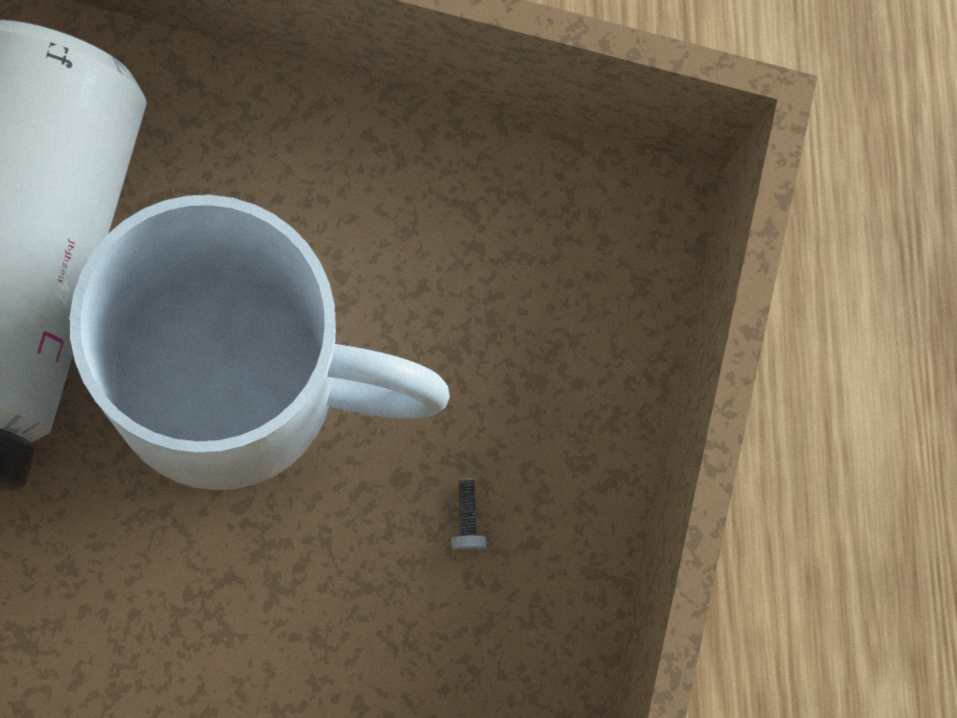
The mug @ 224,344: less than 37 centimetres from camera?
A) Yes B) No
B)
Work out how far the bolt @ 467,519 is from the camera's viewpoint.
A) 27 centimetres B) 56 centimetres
B)
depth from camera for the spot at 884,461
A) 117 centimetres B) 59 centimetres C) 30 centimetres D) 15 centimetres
B)
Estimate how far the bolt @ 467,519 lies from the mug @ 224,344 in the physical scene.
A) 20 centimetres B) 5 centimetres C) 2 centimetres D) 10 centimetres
D)
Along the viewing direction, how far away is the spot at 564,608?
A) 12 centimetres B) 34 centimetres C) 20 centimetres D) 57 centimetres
D)
